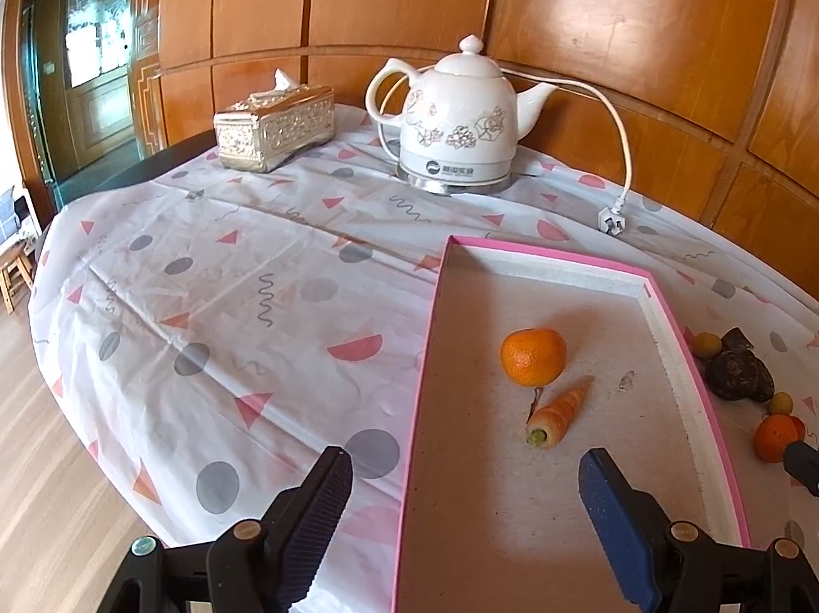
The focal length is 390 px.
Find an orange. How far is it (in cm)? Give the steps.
Position in the image: (531, 355)
Opposite edges: (500, 357), (565, 357)
Apparent size = 565 - 500 = 65 px
Actual size ≈ 4.0 cm
Distance from the camera = focal length · actual size / apparent size = 390 · 4.0 / 65 = 24.0 cm
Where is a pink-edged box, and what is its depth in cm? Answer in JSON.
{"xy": [504, 581], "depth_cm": 16.1}
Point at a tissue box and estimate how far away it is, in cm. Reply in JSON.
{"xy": [260, 131], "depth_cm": 40.8}
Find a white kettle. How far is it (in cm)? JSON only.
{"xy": [462, 120], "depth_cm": 37.5}
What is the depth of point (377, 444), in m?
0.207
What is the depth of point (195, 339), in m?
0.237
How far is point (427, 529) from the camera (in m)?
0.175
